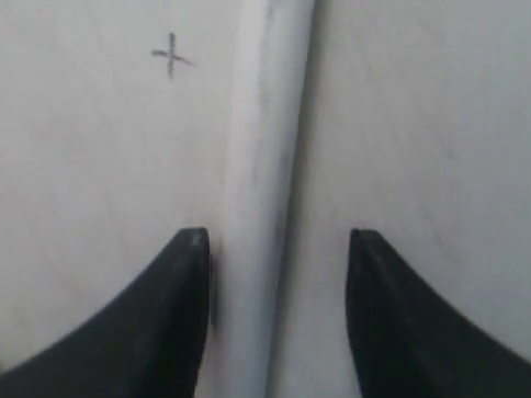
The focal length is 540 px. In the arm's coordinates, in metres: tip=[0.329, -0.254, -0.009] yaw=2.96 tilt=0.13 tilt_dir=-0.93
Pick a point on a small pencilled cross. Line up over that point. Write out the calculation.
Small pencilled cross: at (170, 56)
Going straight down, the gripper lands at: (287, 264)
Offset right in the image ≈ -0.026 m
Offset up in the image ≈ 0.046 m
Image right, in the arm's axes = (cos(yaw), sin(yaw)) = (cos(2.96), sin(2.96)) = (-0.984, 0.181)
Image up, in the arm's axes = (-sin(yaw), cos(yaw)) = (-0.181, -0.984)
Move = offset right · image right + offset up · image up = -0.026 · (-0.984, 0.181) + 0.046 · (-0.181, -0.984) = (0.017, -0.050) m
Goal = tip + move = (0.329, -0.254) + (0.017, -0.050) = (0.346, -0.304) m
Length of the move = √(0.017² + (-0.050)²) = 0.053 m
Lined up before the move (within 0.02 m)? 0.053 ≥ 0.02, so no
